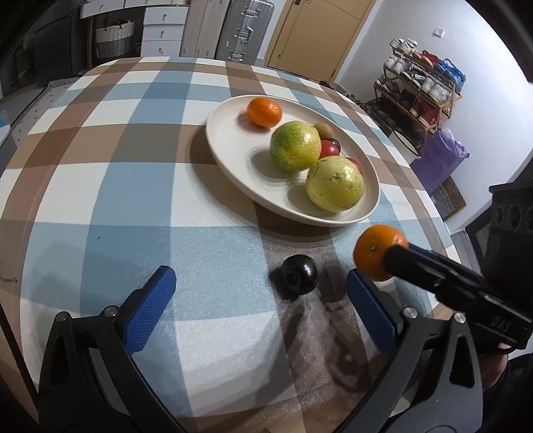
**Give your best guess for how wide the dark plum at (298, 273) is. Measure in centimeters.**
2.7 centimeters.

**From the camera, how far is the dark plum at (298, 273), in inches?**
5.7 inches.

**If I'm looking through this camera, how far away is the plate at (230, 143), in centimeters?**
23.1 centimeters.

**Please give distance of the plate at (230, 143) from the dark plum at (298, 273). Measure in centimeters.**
16.5 centimeters.

